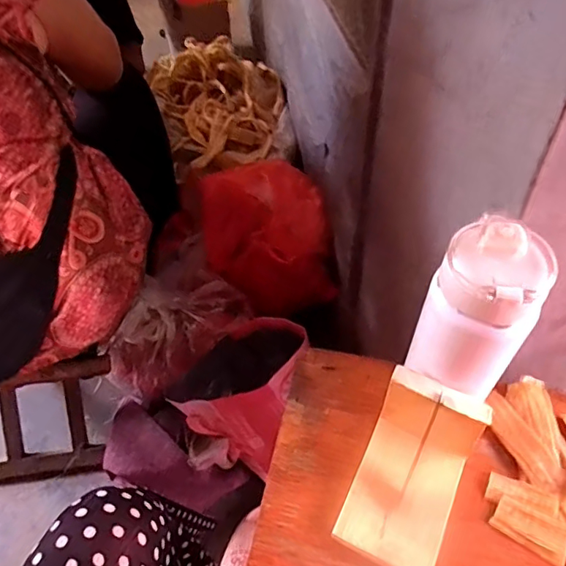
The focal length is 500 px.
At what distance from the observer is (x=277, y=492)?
16.44 inches

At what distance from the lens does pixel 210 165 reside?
0.95 metres

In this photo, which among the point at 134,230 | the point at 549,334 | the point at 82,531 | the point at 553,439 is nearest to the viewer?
the point at 82,531

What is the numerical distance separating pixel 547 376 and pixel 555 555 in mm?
194

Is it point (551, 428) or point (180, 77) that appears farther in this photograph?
point (180, 77)

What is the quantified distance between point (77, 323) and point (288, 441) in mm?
333

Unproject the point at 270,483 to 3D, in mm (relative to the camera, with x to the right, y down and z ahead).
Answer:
(-10, 169, 422)

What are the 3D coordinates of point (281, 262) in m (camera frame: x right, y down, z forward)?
(-0.003, -0.037, 0.879)

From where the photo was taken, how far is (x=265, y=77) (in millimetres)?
1161

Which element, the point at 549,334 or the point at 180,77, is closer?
the point at 549,334

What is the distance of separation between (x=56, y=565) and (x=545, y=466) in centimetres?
37.9

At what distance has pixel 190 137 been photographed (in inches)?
40.78

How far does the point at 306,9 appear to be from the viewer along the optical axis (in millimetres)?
765

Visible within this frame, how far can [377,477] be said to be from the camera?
1.332 feet

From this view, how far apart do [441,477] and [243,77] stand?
3.231 ft

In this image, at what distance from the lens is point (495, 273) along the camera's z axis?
0.31 meters

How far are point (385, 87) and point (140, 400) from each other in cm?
61.7

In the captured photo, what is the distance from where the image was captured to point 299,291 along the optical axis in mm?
901

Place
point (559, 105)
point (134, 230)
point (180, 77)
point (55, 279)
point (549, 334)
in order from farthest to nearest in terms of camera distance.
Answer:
point (180, 77)
point (134, 230)
point (55, 279)
point (549, 334)
point (559, 105)

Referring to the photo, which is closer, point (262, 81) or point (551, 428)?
point (551, 428)

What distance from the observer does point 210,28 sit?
154.1cm

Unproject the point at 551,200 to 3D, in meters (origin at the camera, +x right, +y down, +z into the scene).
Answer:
(0.177, -0.054, 0.332)

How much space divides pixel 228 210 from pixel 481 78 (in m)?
0.61
